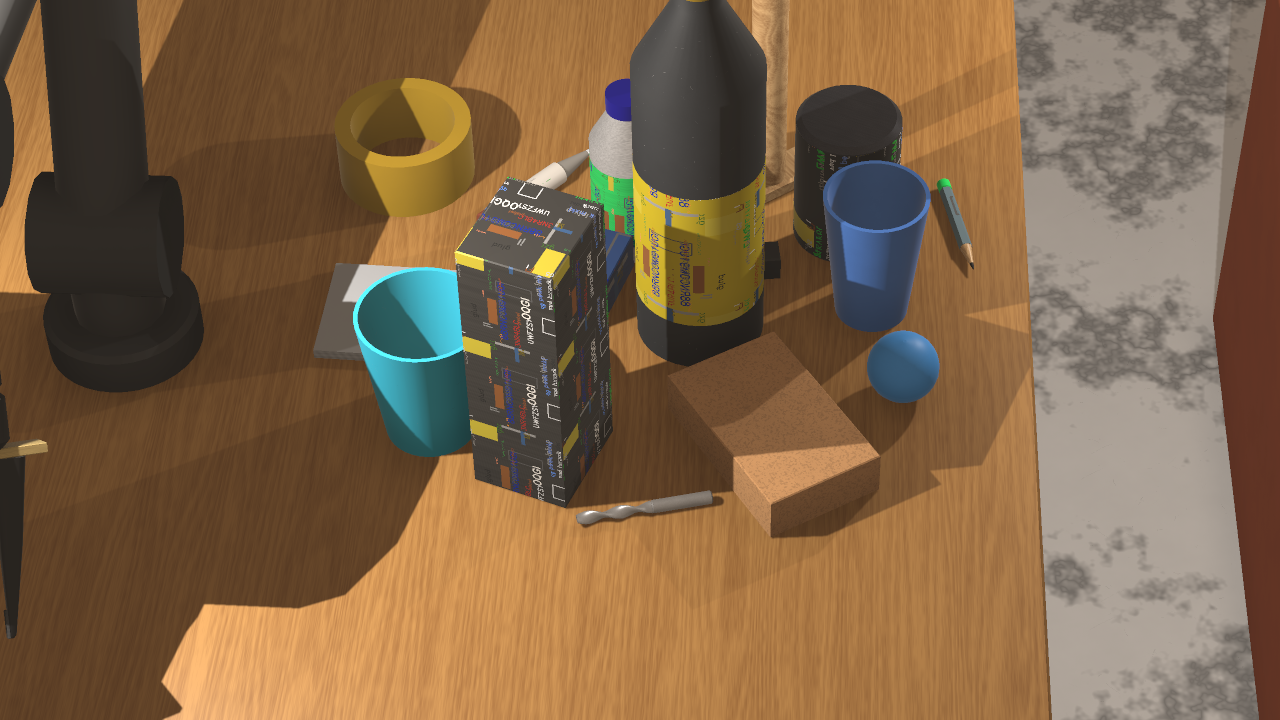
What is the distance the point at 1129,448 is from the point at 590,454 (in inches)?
39.37

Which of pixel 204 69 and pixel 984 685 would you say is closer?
pixel 984 685

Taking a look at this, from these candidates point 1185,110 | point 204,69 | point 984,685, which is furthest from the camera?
point 1185,110

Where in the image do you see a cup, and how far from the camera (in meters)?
(874,241), 1.950 meters

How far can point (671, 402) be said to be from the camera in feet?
6.45

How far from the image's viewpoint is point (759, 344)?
77.61 inches

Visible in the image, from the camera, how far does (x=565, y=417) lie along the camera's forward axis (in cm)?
186.2

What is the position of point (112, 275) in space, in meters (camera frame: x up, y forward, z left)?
(0.056, 1.930, 0.349)

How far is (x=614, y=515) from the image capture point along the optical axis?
1903 millimetres

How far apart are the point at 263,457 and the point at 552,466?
0.673 feet

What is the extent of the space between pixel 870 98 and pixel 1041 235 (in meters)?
1.01

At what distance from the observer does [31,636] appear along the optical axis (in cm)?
184.9

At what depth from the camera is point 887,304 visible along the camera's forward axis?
200.3 cm

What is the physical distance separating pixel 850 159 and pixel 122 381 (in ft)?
1.70

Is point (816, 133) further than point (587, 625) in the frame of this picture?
Yes

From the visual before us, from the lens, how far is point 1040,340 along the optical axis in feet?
9.52

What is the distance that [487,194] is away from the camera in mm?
2132

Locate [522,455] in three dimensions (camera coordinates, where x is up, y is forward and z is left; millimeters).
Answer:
(-62, 1896, 76)
